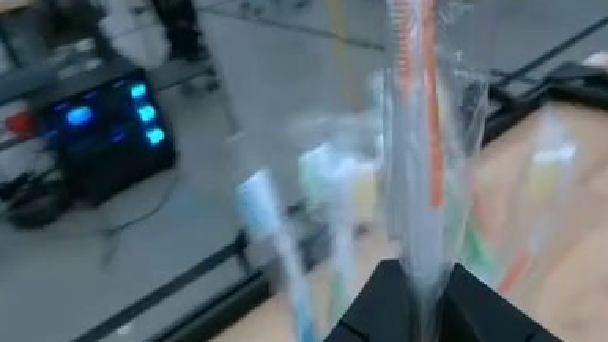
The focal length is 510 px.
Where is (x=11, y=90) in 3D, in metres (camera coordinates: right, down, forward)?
(-1.185, -0.326, 2.292)

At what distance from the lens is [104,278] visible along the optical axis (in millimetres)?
1903

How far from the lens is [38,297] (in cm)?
189.3

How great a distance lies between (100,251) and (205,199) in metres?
0.437

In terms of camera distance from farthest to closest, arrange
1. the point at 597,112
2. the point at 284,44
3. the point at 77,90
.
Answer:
the point at 284,44, the point at 77,90, the point at 597,112

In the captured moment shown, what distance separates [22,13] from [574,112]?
2.356m

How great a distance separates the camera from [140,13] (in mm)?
3367

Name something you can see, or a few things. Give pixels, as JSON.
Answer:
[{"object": "clear-wrapped toothbrush", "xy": [413, 93]}]

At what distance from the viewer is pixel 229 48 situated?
3917 mm

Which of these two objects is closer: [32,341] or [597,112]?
[597,112]

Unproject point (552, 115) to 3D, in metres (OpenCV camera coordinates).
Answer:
(0.290, -0.065, 0.566)

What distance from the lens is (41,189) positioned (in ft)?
8.094

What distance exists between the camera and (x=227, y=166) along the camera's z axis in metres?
2.403

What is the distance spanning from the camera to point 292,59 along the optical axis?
348.7cm

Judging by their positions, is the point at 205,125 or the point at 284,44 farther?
the point at 284,44

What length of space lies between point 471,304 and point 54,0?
3.025 m

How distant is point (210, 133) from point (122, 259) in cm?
94.6

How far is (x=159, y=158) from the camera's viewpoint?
2.481 metres
